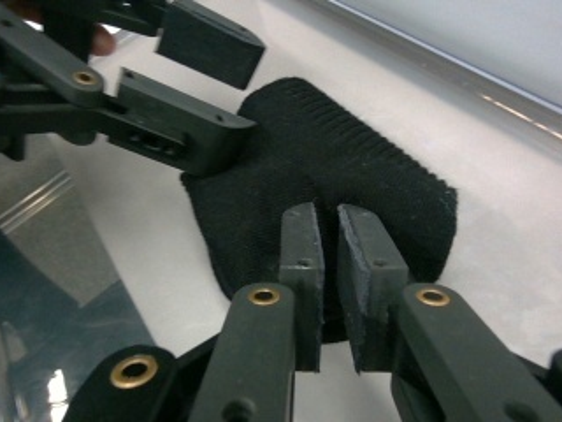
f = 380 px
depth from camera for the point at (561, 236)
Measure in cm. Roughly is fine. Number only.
12

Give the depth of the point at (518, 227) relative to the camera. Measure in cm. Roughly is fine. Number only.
13

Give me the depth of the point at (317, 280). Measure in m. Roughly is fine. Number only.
0.07

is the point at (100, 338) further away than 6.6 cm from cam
Yes.

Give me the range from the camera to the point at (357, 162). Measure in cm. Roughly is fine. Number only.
10

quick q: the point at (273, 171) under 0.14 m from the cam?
Yes.

